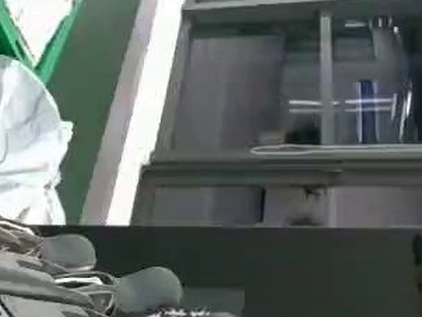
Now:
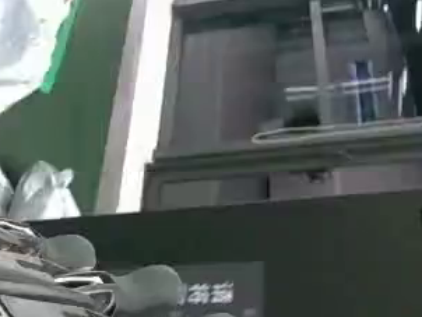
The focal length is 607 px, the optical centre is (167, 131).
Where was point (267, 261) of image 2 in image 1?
[248, 289]
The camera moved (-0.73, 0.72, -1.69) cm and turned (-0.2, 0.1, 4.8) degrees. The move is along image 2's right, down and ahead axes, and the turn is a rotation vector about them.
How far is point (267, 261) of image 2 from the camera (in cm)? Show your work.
In image 1: (248, 289)
Lens distortion: small
Corrected for the turn = (248, 289) rotated by (0.2, -0.1, -4.8) degrees = (260, 279)
Disparity in y = 279 - 261 = 18 px
Pixels from centre = 279 - 131 = 148 px
Depth = (focal length * move down - pixels from centre * move ahead) / disparity = (607 * 0.72 - 148 * (-1.69)) / 18 = (437.04 - (-250.12)) / 18 = 687.16 / 18 = 38.2 cm
